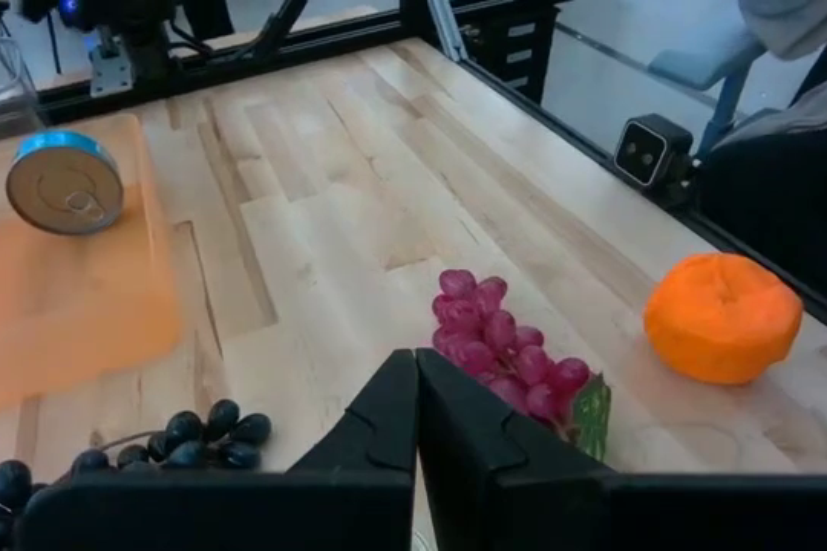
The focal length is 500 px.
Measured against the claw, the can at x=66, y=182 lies left.
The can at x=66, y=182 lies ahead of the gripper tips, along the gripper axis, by 31.6 cm.
